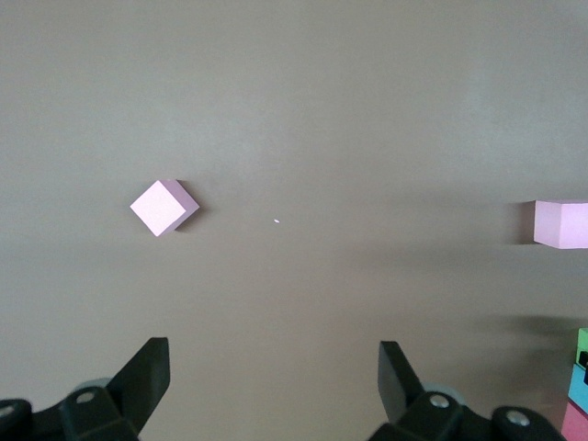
Q1. State the lateral offset of the purple cube at x=166, y=204 with respect to the gripper tips. [metres] Answer in JSON. Use signs: + is right.
A1. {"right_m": -0.178}

Q2. How far ahead of the fingertips is the purple cube at x=166, y=204, measured along the gripper's pointing direction? [metres] Answer in JSON.
A2. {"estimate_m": 0.354}

Q3. In the image seen by the wrist camera, must the arm shift upward or downward to aim at the purple cube at x=166, y=204? Answer in JSON.
A3. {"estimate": "up"}

